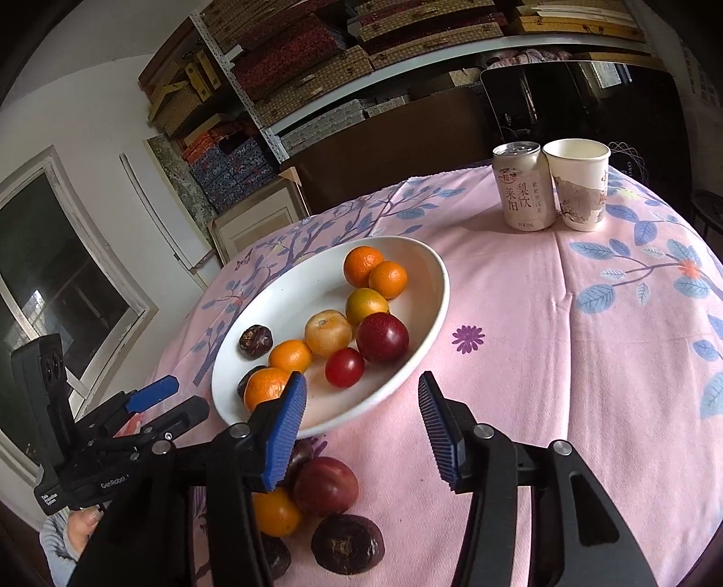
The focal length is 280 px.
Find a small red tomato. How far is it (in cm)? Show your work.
Location: (345, 367)
Edges: (327, 381), (361, 356)
Size in pixels = √((361 − 327)² + (381 − 356)²) = 42 px
True size ≈ 3.2 cm
Distance from the camera = focal length × true size ÷ size in pixels = 280 × 3.2 ÷ 42 = 21.3 cm
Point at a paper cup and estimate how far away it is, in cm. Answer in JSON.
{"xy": [581, 185], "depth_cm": 18.0}
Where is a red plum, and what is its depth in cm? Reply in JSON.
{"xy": [326, 486], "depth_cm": 13.1}
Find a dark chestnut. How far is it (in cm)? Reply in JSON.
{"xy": [348, 544], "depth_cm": 10.9}
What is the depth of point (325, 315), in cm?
24.0
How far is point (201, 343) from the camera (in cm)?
41.2
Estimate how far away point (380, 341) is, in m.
0.194
